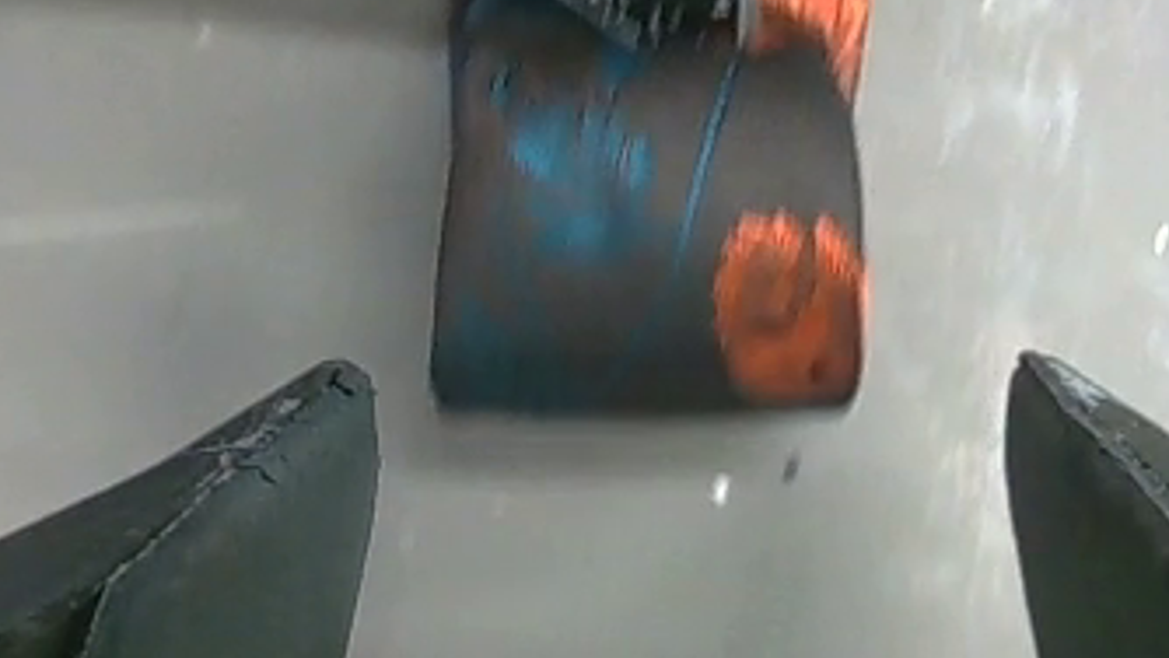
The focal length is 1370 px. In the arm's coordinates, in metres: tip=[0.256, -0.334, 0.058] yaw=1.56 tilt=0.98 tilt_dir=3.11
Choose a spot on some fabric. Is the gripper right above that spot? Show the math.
Fabric: at (652, 243)
Spot straight below the gripper: (679, 390)
Offset right in the image ≈ -0.003 m
Offset up in the image ≈ 0.018 m
Image right, in the arm's axes = (cos(yaw), sin(yaw)) = (cos(1.56), sin(1.56)) = (0.011, 1.000)
Image up, in the arm's axes = (-sin(yaw), cos(yaw)) = (-1.000, 0.011)
Move = offset right × image right + offset up × image up = -0.003 × (0.011, 1.000) + 0.018 × (-1.000, 0.011) = (-0.018, -0.003) m
Target = tip + move = (0.256, -0.334) + (-0.018, -0.003) = (0.238, -0.337) m
Distance to move = √((-0.018)² + (-0.003)²) = 0.018 m
Lined up (within 0.02 m)? 0.018 < 0.02, so yes
